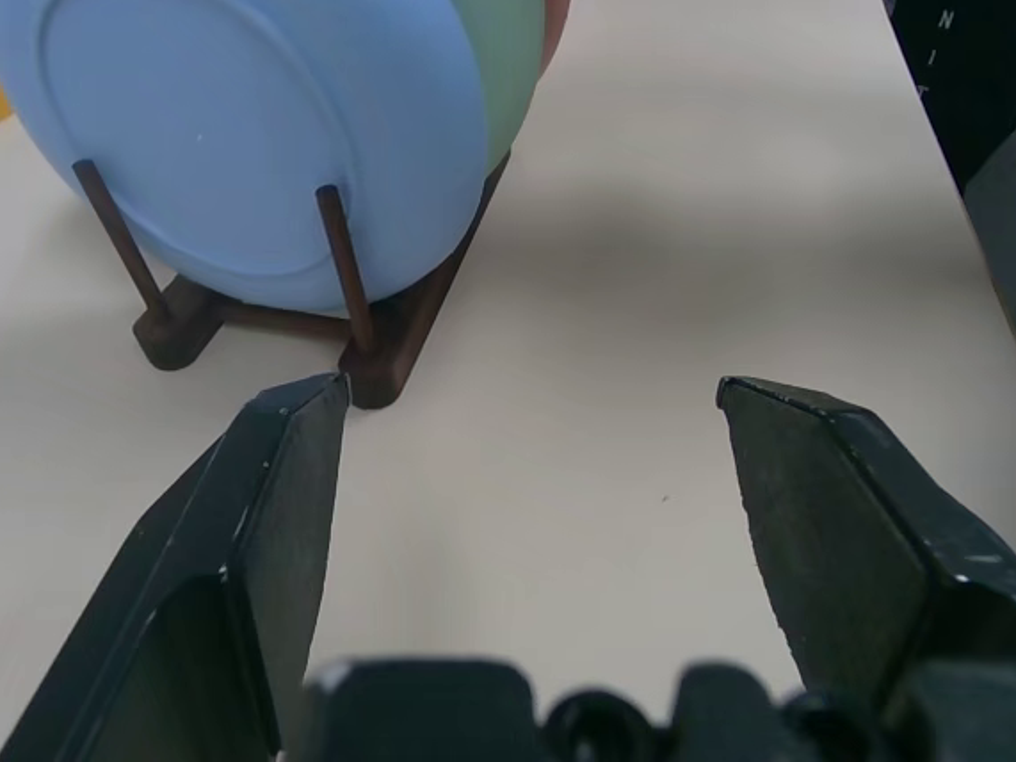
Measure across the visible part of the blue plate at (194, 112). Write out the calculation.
Actual size ≈ 17.3 cm
Edge pixels: (15, 112), (525, 112)
Apparent size = 525 − 15 = 510 px
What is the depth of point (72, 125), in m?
0.231
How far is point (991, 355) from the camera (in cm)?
26.7
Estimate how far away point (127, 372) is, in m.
0.290
